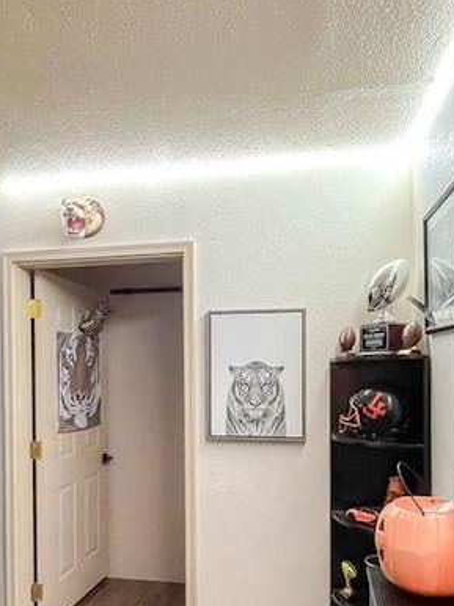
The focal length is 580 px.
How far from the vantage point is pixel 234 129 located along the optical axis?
8.27 feet

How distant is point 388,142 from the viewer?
8.92 feet

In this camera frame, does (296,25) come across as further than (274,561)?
No

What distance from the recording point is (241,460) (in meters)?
2.75

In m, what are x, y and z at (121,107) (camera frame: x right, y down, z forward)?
(-0.41, -0.72, 2.30)

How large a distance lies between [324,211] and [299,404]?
35.8 inches

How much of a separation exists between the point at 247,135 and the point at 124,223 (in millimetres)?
770

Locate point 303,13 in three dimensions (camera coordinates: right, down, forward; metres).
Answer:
(0.20, -0.79, 1.78)

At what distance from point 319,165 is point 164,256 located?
0.84m

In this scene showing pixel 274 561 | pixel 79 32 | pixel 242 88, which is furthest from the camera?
pixel 274 561

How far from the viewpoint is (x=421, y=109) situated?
2.42 m

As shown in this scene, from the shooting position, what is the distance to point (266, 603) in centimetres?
264

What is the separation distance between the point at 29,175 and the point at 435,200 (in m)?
1.90

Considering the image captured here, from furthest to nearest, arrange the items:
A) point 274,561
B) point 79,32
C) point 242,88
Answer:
point 274,561 > point 242,88 > point 79,32

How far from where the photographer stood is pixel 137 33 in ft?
6.03

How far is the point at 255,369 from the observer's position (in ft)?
9.12

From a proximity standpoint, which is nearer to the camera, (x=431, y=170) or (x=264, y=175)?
(x=431, y=170)

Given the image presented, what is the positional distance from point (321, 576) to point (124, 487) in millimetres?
1937

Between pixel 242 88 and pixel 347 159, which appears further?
pixel 347 159

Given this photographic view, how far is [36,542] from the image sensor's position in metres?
3.02

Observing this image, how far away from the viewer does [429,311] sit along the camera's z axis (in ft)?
7.43

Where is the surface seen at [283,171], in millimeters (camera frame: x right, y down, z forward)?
(253, -590, 2889)

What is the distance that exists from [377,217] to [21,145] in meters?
1.62
